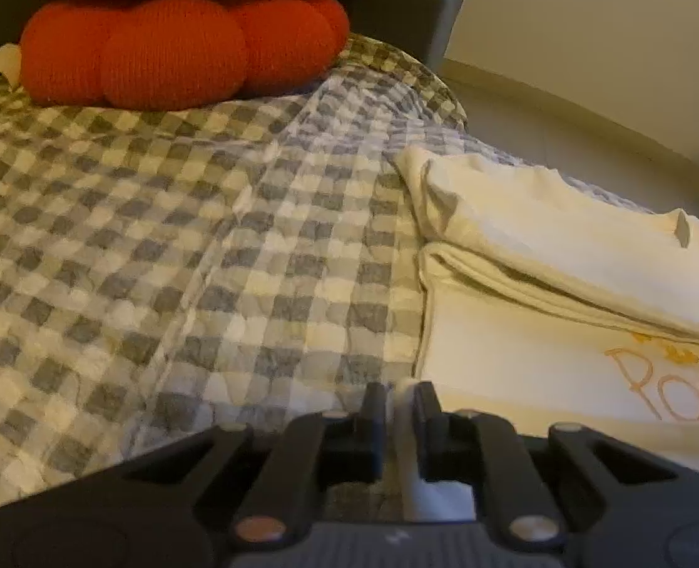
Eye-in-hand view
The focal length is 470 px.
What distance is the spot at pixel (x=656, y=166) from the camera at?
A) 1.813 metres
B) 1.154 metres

A

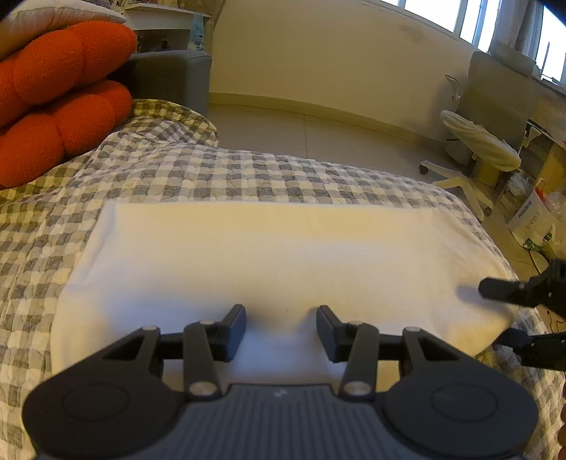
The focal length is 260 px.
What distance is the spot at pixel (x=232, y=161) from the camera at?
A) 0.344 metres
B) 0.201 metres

A

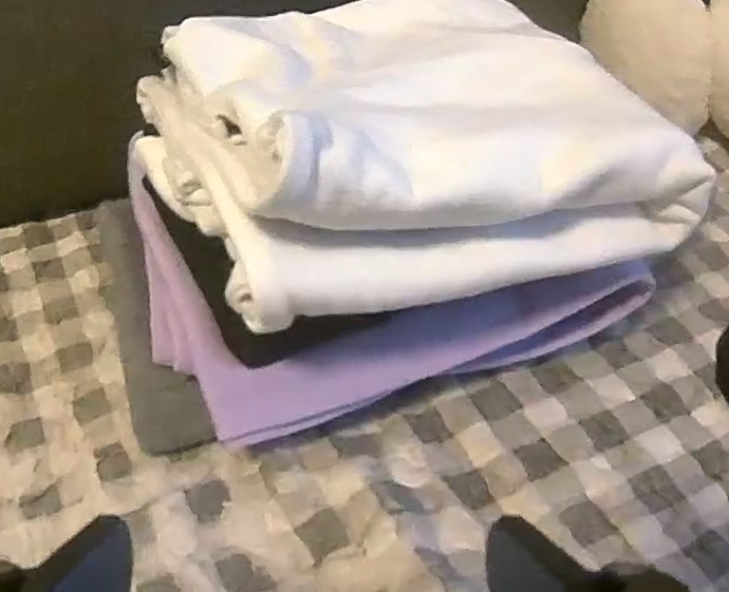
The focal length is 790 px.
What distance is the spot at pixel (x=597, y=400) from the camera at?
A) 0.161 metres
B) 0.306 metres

B

